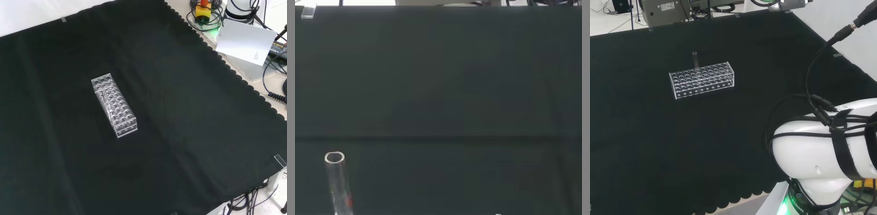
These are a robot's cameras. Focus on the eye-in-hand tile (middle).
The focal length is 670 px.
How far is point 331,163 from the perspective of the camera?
1.767 ft

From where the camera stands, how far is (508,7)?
107.5 cm

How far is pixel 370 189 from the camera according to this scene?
0.737 metres

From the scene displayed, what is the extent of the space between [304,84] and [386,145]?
0.172 m

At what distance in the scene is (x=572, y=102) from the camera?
0.869m

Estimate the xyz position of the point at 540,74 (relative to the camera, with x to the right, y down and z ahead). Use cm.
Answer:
(13.9, -4.5, 92.3)

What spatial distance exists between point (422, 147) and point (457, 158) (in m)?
0.046

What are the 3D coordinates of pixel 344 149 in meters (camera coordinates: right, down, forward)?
(-0.111, 0.049, 0.794)

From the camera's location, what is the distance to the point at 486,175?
2.471ft

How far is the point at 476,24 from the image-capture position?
1.036 meters

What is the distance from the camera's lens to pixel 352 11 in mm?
1069

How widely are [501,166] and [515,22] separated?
0.338 m

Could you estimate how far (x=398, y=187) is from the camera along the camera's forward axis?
73.9 centimetres

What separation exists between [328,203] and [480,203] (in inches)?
6.41

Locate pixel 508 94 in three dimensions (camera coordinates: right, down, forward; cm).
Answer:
(9.2, -1.8, 88.4)

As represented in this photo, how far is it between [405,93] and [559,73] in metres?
0.213

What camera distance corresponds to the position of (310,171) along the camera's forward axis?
76.3 cm

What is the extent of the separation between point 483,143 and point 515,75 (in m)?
0.156
